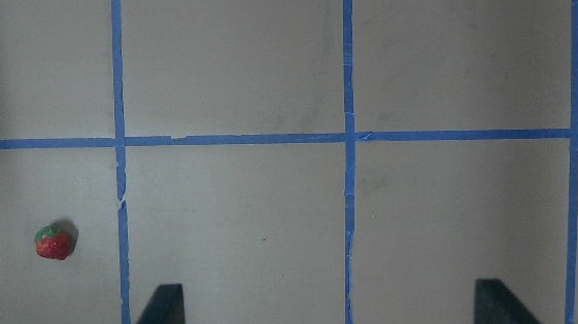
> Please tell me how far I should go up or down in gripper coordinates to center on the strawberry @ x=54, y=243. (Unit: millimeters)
Go 99 mm down.
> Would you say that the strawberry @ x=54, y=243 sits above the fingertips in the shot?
Yes.
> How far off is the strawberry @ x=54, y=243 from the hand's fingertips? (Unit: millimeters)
417 mm in a straight line.
